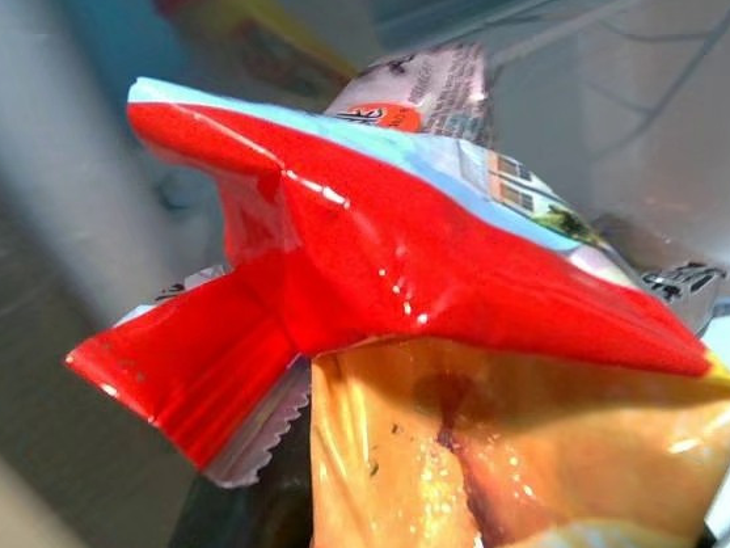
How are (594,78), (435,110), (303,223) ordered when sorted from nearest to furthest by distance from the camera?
(303,223) → (435,110) → (594,78)

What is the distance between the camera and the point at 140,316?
6.4 centimetres

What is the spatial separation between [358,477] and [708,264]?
397 mm

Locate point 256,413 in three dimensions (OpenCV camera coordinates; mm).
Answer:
(-13, 17, 65)

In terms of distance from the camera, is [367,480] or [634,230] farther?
[634,230]

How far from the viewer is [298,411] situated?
0.224 feet

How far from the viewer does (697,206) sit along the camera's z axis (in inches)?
14.84

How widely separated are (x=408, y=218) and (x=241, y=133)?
0.020 m

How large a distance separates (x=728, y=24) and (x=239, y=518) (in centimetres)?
37.6

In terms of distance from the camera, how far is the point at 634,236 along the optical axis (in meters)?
0.414

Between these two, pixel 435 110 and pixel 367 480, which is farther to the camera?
pixel 435 110

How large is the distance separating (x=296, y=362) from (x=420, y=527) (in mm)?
24

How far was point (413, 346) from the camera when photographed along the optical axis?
0.060 metres

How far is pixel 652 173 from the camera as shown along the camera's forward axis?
0.396 meters

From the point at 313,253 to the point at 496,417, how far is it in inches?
1.08

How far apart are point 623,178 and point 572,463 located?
1.328 ft

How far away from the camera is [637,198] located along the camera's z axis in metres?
0.412

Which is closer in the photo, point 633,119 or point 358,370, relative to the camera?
point 358,370

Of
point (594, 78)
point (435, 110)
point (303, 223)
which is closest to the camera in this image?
point (303, 223)

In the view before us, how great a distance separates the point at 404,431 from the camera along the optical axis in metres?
0.061

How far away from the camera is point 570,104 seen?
1.216 ft

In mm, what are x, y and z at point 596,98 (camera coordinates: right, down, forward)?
(167, -126, 378)

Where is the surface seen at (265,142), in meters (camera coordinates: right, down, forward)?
(-0.011, -0.014, 0.058)
